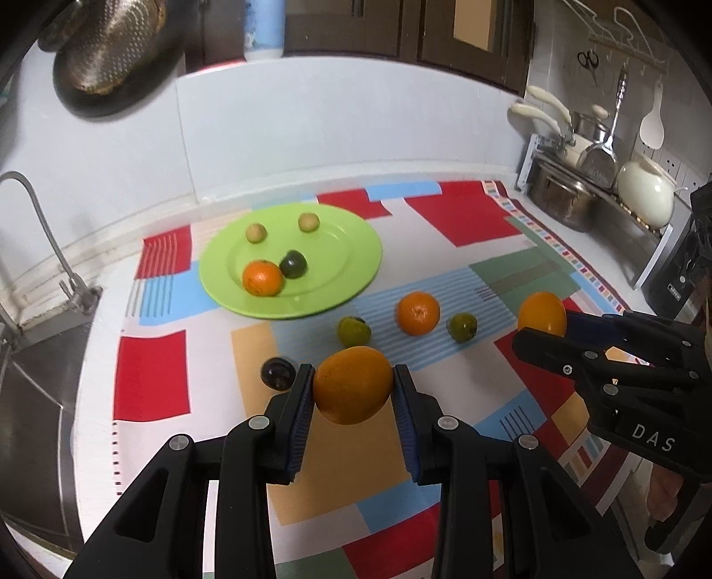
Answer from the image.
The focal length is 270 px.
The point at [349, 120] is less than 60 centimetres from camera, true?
yes
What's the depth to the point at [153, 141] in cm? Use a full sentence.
The estimated depth of the point at [153, 141] from the camera is 25.4 centimetres.
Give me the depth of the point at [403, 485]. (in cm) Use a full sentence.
The point at [403, 485] appears at a camera distance of 16.0 centimetres.
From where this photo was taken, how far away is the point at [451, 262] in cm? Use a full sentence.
The distance from the camera to the point at [451, 262] is 33.4 centimetres.
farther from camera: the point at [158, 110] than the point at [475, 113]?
no
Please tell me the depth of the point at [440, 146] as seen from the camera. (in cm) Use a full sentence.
Seen from the camera, the point at [440, 146] lies at a depth of 44.5 centimetres.
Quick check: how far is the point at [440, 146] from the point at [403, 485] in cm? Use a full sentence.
The point at [440, 146] and the point at [403, 485] sit about 53.2 centimetres from each other.
